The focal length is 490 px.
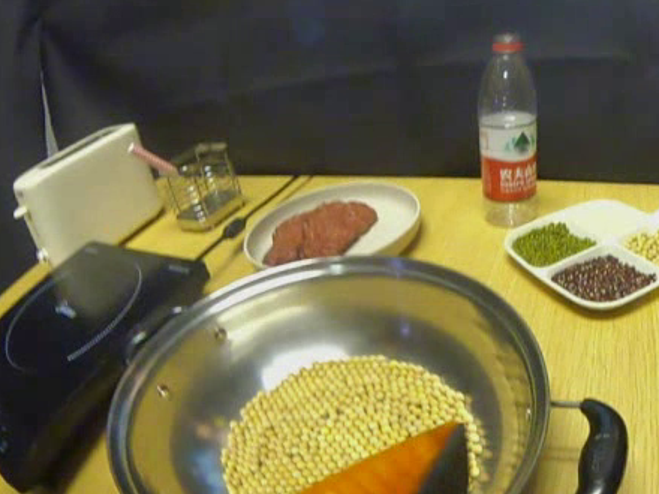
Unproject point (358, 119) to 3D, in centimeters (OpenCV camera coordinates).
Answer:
(3.3, -20.9, 69.3)

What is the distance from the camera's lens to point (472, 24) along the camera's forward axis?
533mm

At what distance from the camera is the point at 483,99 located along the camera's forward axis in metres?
0.45

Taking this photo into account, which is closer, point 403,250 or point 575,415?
point 575,415

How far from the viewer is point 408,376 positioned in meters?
0.32

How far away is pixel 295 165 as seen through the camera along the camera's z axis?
0.80 meters

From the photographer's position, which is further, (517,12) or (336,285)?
(517,12)

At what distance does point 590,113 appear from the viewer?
50.2 centimetres

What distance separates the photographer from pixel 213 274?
1.845 feet

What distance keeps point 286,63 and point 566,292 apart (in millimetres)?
576

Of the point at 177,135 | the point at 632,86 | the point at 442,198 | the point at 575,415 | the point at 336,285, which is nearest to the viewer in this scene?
the point at 575,415

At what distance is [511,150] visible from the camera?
44.8 centimetres

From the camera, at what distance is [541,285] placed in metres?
0.39

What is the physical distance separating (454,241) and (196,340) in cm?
29.7

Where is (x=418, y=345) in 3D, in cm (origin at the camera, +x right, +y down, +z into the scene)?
(5.9, 7.7, 32.7)

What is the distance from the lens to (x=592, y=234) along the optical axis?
1.353 ft

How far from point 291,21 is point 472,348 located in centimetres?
61.1

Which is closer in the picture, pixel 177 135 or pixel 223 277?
pixel 223 277

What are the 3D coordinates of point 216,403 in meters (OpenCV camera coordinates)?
(-0.094, 0.123, 0.335)

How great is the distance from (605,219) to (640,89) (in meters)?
0.20

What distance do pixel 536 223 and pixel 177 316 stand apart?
35.8 centimetres

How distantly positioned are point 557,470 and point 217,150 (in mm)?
630

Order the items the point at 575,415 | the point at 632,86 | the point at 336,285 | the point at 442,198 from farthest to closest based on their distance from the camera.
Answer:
the point at 442,198 > the point at 632,86 > the point at 336,285 > the point at 575,415
